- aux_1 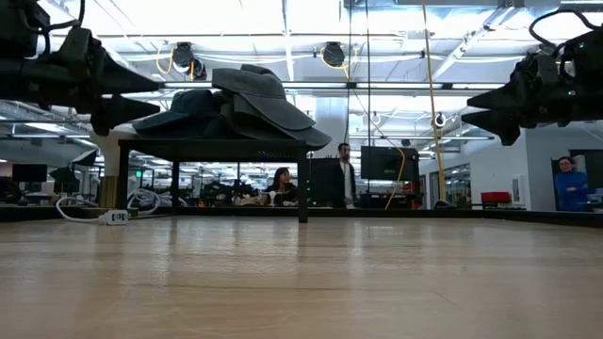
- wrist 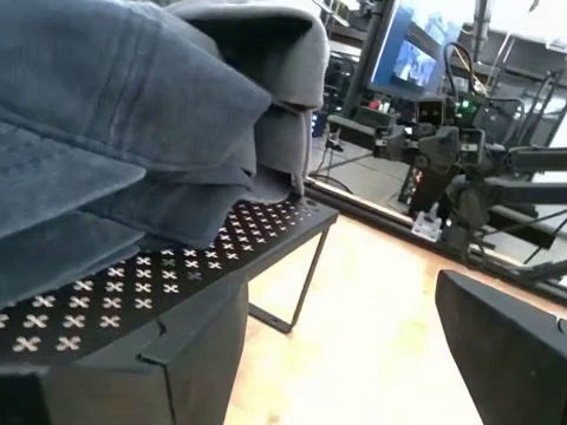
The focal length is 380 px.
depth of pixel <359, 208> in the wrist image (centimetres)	82
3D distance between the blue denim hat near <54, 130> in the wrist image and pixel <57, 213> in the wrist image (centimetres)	3
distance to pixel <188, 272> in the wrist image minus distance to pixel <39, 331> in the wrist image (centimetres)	5
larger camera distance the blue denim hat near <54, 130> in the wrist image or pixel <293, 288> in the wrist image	pixel <293, 288> in the wrist image
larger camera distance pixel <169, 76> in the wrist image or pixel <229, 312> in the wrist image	pixel <169, 76> in the wrist image
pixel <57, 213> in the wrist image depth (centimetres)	13
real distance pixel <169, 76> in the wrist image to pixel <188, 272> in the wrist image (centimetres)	9
